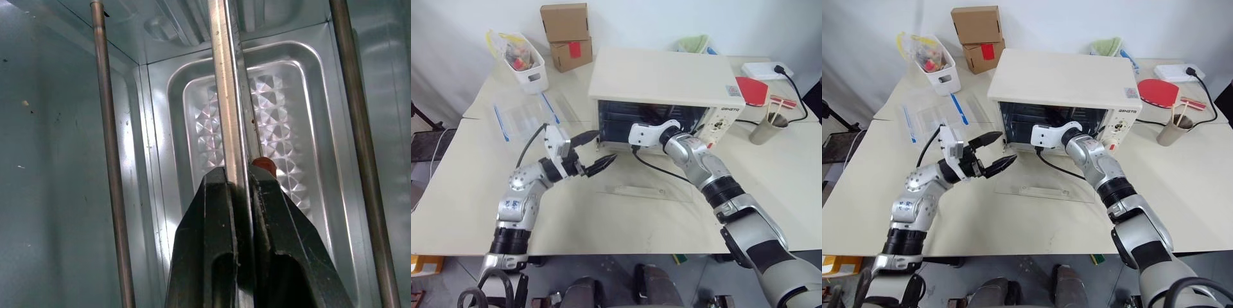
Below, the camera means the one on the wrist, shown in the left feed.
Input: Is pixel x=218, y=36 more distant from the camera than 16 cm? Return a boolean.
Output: false
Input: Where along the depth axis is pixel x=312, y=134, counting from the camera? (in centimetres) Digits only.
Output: 21.8
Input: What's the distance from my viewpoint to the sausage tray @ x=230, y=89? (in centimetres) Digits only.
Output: 7.9
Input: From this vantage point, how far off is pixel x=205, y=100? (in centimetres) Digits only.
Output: 24.5
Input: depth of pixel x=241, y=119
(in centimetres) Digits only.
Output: 7.9
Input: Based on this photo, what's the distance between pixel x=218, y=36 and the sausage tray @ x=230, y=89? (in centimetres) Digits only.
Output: 1.9
